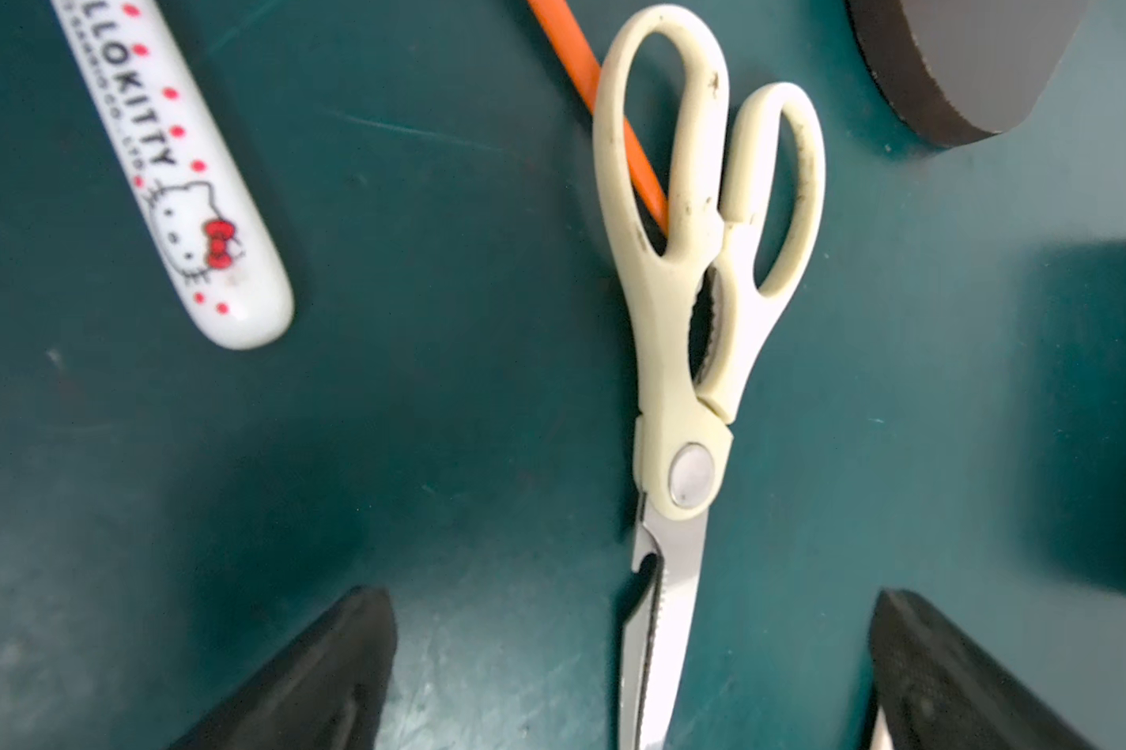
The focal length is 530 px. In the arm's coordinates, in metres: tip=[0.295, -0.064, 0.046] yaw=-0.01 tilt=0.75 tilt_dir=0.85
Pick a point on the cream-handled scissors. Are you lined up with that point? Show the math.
Cream-handled scissors: at (681, 446)
Where the gripper would land if lowered straight down: (554, 559)
Error right in the image ≈ 0.029 m
Error up in the image ≈ 0.024 m
Image right, in the arm's axes = (cos(yaw), sin(yaw)) = (cos(-0.01), sin(-0.01)) = (1.000, -0.010)
Image up, in the arm's axes = (-sin(yaw), cos(yaw)) = (0.010, 1.000)
Move = error right * image right + error up * image up = 0.029 * (1.000, -0.010) + 0.024 * (0.010, 1.000) = (0.029, 0.024) m
Goal = tip + move = (0.295, -0.064) + (0.029, 0.024) = (0.324, -0.040) m
Length of the move = sqrt(0.029^2 + 0.024^2) = 0.038 m
Lined up (within 0.02 m)? 0.038 >= 0.02, so no
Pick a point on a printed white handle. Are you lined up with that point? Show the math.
Printed white handle: at (186, 182)
Where the gripper would land if lowered straight down: (554, 559)
Error right in the image ≈ -0.069 m
Error up in the image ≈ 0.070 m
Image right, in the arm's axes = (cos(yaw), sin(yaw)) = (cos(-0.01), sin(-0.01)) = (1.000, -0.010)
Image up, in the arm's axes = (-sin(yaw), cos(yaw)) = (0.010, 1.000)
Move = error right * image right + error up * image up = -0.069 * (1.000, -0.010) + 0.070 * (0.010, 1.000) = (-0.068, 0.071) m
Goal = tip + move = (0.295, -0.064) + (-0.068, 0.071) = (0.227, 0.007) m
Length of the move = sqrt((-0.068)^2 + 0.071^2) = 0.098 m
Lined up (within 0.02 m)? 0.098 >= 0.02, so no
